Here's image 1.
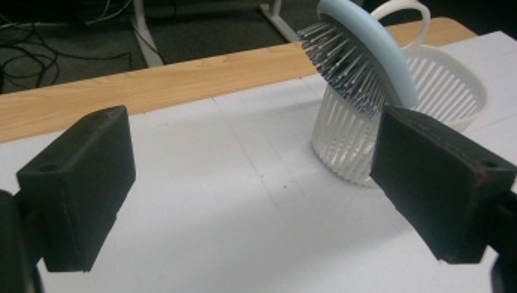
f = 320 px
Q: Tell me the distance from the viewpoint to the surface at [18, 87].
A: 118.9 centimetres
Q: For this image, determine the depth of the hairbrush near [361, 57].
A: 19.2 centimetres
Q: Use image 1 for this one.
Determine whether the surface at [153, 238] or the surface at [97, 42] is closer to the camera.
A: The surface at [153, 238]
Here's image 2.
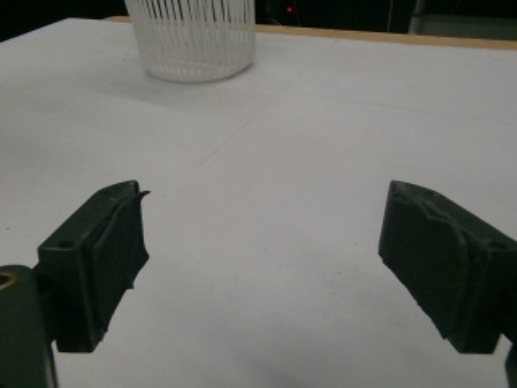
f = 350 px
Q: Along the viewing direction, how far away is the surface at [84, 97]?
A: 33.9 centimetres
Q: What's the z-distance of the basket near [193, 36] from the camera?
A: 30.8 centimetres
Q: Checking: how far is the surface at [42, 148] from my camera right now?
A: 26.9 centimetres
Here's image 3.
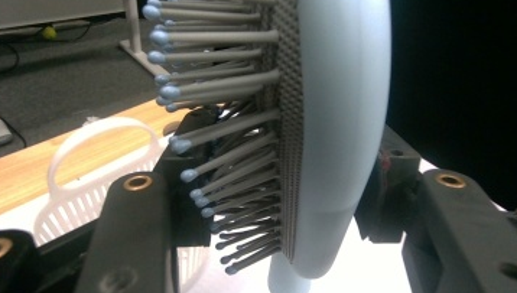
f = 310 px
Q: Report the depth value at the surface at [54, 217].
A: 23.0 centimetres
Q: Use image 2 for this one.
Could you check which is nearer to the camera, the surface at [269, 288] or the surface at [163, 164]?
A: The surface at [269, 288]
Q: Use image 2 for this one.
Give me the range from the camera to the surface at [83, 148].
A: 26.6 centimetres
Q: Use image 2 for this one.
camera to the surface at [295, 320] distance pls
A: 15.0 centimetres
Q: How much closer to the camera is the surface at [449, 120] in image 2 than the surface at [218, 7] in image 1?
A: 154.9 centimetres
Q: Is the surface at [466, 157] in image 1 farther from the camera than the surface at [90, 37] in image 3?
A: No
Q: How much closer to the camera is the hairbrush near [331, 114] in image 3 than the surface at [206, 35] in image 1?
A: 155.0 centimetres
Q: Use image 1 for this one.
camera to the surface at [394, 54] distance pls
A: 18.7 centimetres
